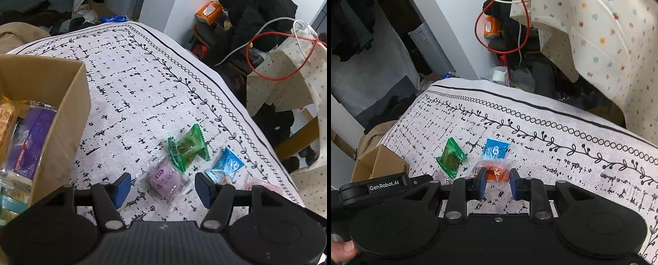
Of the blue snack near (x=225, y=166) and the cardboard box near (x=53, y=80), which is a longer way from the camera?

the blue snack

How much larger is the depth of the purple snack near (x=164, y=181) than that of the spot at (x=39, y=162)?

0.087 m

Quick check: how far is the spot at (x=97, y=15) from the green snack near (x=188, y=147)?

1.654 m

